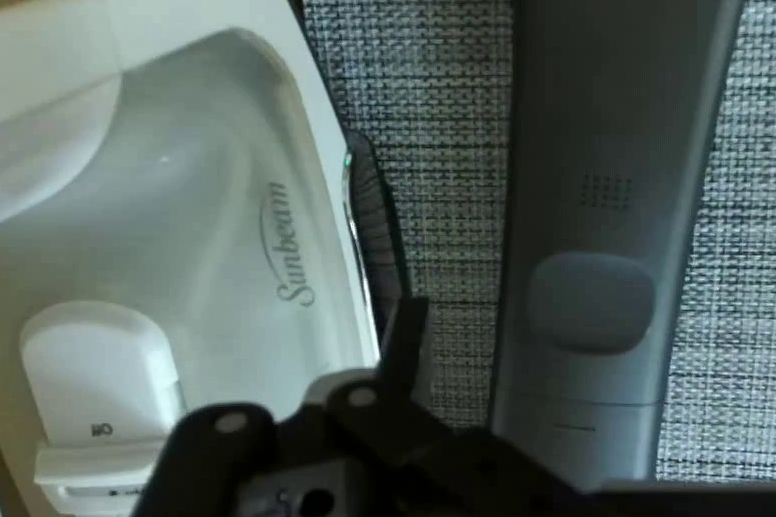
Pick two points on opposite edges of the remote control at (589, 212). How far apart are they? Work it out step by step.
Real size ≈ 4.5 cm
Edges: (506, 204), (692, 223)
Size in pixels = √((692 - 506)² + (223 - 204)²) = 187 px
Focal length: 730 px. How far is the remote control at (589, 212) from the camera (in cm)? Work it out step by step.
Distance = focal length · real size / size in pixels = 730 · 4.5 / 187 = 17.6 cm
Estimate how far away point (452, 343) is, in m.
0.219
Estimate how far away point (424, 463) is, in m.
0.091
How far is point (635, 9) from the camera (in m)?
0.158
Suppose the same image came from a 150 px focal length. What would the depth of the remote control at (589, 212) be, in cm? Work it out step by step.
Distance = focal length · real size / size in pixels = 150 · 4.5 / 187 = 3.6 cm
